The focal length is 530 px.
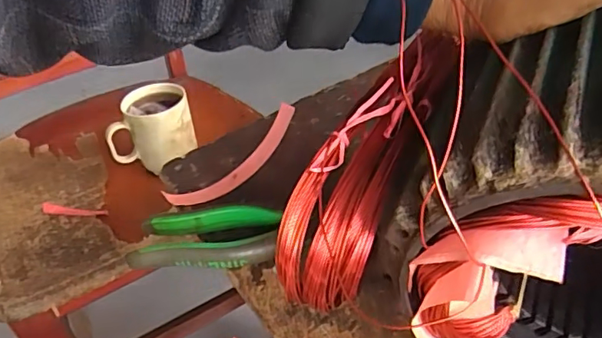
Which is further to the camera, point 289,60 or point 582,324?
point 289,60

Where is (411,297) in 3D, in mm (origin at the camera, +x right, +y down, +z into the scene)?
(49, 56, 232)

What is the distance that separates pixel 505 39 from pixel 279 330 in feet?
0.697

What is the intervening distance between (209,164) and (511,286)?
28.6cm

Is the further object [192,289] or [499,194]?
[192,289]

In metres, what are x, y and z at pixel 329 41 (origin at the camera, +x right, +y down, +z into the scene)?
(0.014, -0.063, 0.264)

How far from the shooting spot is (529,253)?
0.182m

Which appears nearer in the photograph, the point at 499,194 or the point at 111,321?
the point at 499,194

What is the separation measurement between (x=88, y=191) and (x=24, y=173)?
0.131 m

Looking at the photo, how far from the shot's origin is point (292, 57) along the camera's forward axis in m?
1.637

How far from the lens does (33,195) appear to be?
72.2 cm

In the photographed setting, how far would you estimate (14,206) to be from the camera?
708 millimetres

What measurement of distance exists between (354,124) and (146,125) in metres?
0.455

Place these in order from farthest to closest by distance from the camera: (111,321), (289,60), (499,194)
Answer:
(289,60) > (111,321) > (499,194)

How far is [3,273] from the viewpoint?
606mm

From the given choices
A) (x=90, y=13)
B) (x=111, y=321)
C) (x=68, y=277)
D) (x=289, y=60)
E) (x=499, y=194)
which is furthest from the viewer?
(x=289, y=60)

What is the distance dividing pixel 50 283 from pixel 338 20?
0.499 m

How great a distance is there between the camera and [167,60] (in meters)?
0.973

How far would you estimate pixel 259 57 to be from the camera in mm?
1654

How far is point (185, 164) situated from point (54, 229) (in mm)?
291

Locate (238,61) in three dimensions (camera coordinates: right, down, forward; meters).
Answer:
(-0.197, -0.336, 1.661)

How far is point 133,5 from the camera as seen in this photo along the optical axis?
25.7 cm

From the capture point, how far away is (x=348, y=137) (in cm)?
27.7
